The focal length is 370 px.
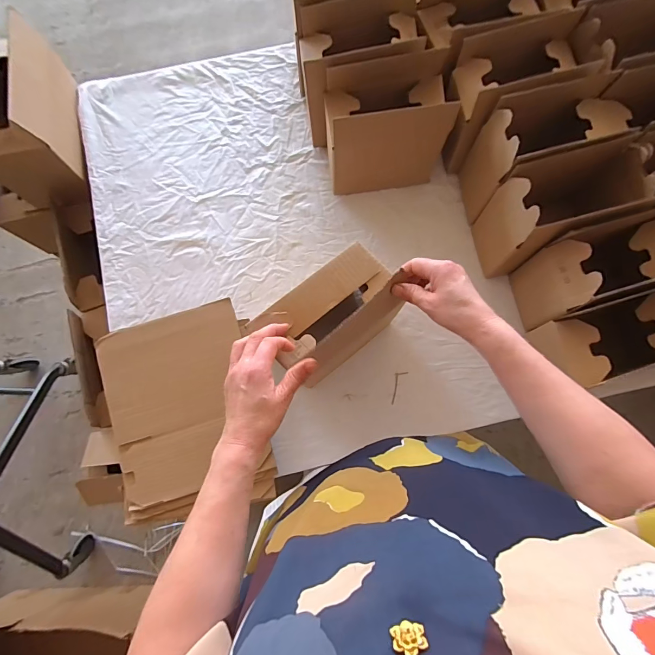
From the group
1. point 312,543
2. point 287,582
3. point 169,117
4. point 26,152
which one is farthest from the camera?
point 169,117

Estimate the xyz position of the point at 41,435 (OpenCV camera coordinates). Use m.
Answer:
(-1.045, 0.399, 1.374)

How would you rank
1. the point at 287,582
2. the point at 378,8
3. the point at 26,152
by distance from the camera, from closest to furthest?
1. the point at 287,582
2. the point at 378,8
3. the point at 26,152

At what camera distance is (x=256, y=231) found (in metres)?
0.714

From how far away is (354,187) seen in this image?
699mm

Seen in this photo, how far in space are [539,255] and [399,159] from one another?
0.289 meters

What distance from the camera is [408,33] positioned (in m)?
0.624

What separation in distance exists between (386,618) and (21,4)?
2.537 m

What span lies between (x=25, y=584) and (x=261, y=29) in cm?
245.3

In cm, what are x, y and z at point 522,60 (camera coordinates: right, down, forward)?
(32.1, -43.8, 62.3)

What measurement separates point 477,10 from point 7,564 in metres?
2.105

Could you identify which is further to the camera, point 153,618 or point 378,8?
point 378,8

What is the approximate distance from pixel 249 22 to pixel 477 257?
171.3cm

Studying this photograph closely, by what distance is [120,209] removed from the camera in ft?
2.383

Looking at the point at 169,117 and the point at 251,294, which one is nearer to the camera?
the point at 251,294

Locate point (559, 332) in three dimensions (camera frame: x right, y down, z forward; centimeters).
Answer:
(33.6, 0.9, 53.2)

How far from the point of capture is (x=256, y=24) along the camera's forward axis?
1.719 meters

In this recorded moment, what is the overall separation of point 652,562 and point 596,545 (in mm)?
27

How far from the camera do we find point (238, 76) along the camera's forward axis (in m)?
0.785

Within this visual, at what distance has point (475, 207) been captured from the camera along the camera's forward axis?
67.3cm

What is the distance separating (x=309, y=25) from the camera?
61.0cm

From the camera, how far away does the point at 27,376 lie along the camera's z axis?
143.7cm

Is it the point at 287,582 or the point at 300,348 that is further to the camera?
the point at 300,348
